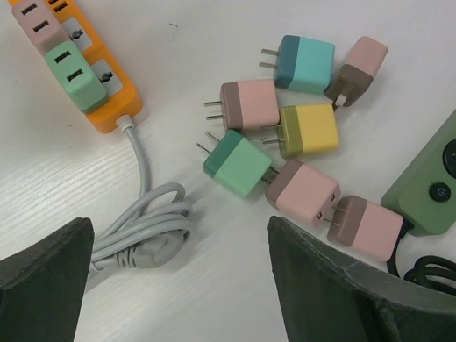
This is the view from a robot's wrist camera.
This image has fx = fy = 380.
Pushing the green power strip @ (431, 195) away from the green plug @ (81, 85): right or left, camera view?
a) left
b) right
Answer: b
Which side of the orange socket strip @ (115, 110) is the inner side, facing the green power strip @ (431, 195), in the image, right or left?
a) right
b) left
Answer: a
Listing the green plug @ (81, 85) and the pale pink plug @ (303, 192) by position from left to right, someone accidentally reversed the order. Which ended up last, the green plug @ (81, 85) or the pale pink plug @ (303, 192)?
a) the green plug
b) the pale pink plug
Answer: a
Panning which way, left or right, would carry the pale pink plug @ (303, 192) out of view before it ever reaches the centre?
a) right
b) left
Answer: b
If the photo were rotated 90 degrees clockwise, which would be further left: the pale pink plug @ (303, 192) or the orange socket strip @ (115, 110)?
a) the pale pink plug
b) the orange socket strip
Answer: a
